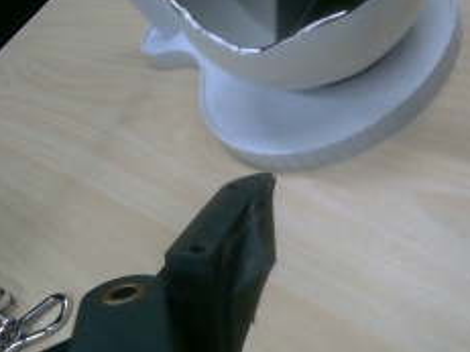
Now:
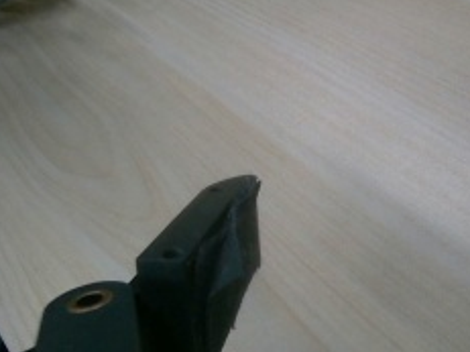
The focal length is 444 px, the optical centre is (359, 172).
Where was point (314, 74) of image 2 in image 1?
out of view
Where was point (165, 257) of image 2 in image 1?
on the gripper
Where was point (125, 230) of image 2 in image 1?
out of view
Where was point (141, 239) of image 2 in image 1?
out of view
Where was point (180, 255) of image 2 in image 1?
on the gripper
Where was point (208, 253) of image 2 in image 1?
on the gripper
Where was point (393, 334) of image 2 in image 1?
out of view
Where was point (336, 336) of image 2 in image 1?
out of view
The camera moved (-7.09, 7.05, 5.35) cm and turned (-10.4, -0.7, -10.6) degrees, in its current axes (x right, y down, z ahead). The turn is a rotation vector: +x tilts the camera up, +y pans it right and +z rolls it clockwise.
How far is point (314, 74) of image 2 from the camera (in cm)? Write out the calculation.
Match in image 1: out of view, so can't triangulate
Depth by eye: about 16.8 cm
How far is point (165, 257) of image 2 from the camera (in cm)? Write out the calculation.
Match in image 1: it moves with the camera, so can't triangulate
Depth by eye: about 6.6 cm
